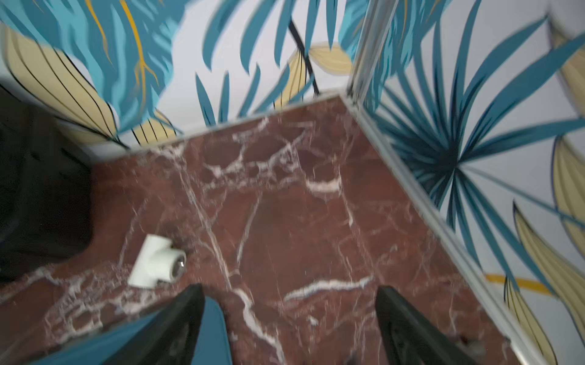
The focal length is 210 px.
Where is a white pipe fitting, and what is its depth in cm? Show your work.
Pixel: (157, 264)
Opposite edges: (137, 257), (180, 275)
Size in pixels = √((180 − 137)² + (275 − 257)²) = 47 px
True size ≈ 6.1 cm
Depth = focal length × true size / size in pixels = 210 × 6.1 / 47 = 27.3 cm
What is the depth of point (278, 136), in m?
0.419
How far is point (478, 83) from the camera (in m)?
0.272
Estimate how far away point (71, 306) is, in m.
0.283
